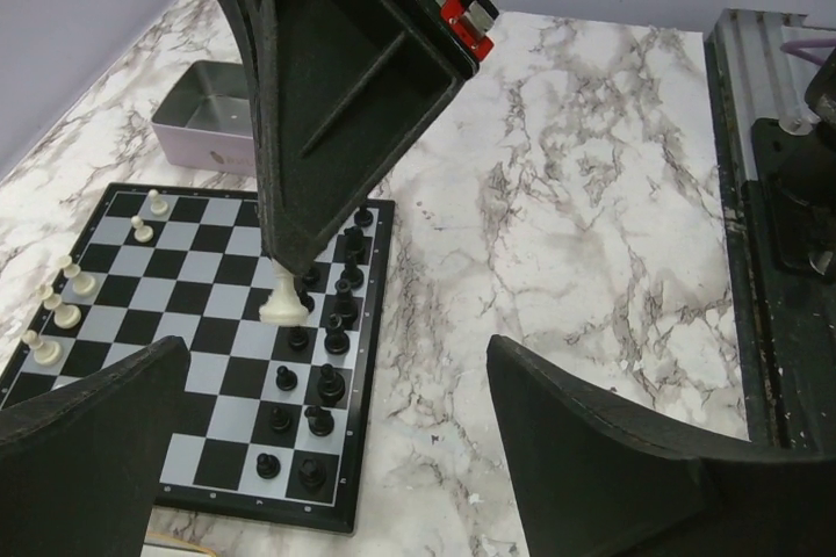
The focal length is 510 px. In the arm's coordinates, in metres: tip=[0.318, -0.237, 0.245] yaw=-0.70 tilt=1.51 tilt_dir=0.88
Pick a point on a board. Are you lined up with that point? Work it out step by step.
Board: pixel (186, 283)
Spot straight below the gripper: (376, 517)
Offset right in the picture ≈ -0.154 m
Offset up in the picture ≈ 0.180 m
Picture right, in the arm's axes = (cos(yaw), sin(yaw)) = (cos(-0.70), sin(-0.70)) = (0.765, -0.644)
Picture up, in the arm's axes = (-sin(yaw), cos(yaw)) = (0.644, 0.765)
Move = offset right * picture right + offset up * picture up = -0.154 * (0.765, -0.644) + 0.180 * (0.644, 0.765) = (-0.002, 0.237) m
Target = tip + move = (0.318, -0.237) + (-0.002, 0.237) = (0.316, 0.000) m
Distance to move = sqrt((-0.002)^2 + 0.237^2) = 0.237 m
Lined up (within 0.02 m)? 0.237 >= 0.02, so no
